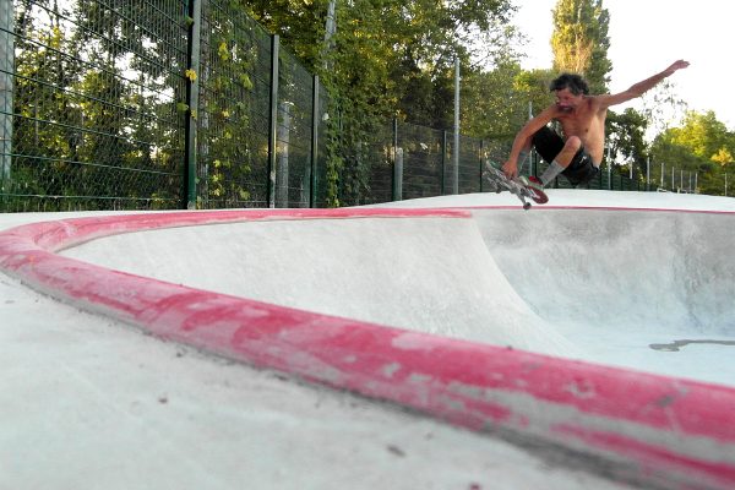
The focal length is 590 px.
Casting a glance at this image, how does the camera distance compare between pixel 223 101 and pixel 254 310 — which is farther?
pixel 223 101

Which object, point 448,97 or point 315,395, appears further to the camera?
point 448,97

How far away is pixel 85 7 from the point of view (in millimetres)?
4270

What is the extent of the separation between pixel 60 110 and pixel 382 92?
23199 millimetres

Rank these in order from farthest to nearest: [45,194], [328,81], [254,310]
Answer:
[328,81]
[45,194]
[254,310]

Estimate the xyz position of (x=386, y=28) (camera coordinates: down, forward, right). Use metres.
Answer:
(-8.78, 23.88, 0.77)

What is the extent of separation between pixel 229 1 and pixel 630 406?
6.92 m

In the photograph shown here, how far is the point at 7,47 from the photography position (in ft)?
12.3

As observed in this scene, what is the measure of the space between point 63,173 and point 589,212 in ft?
17.2

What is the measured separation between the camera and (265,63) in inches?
298

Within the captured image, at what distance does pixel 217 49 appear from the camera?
6277mm

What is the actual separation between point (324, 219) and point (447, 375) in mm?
3046

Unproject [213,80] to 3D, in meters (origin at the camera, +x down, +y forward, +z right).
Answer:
(-1.74, 6.21, -1.62)

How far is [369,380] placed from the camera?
2.49ft

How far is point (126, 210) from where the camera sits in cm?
478

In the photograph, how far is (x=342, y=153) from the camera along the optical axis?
11555mm

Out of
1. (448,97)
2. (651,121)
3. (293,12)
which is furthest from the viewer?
(651,121)

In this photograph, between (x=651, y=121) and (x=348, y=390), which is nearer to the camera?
(x=348, y=390)

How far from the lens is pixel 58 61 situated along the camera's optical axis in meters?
4.08

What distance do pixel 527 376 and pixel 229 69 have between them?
6500 millimetres

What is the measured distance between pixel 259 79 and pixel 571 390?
23.8 feet

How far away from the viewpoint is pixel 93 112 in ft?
14.3

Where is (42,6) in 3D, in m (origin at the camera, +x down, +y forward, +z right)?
(-1.60, 3.96, -2.19)
